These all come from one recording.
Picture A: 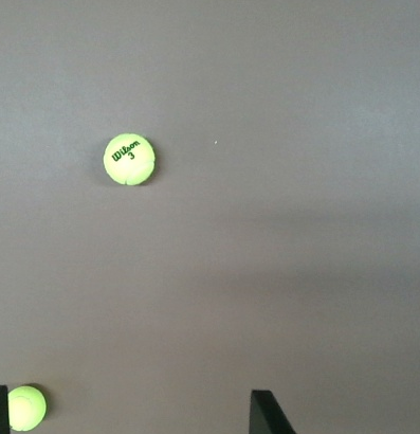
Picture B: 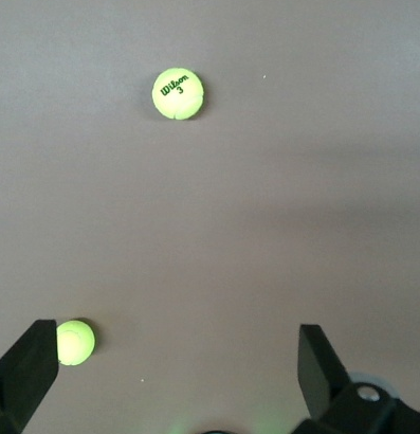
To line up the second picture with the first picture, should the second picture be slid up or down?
down
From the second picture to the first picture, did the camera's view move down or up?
up
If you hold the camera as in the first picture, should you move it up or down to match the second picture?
down
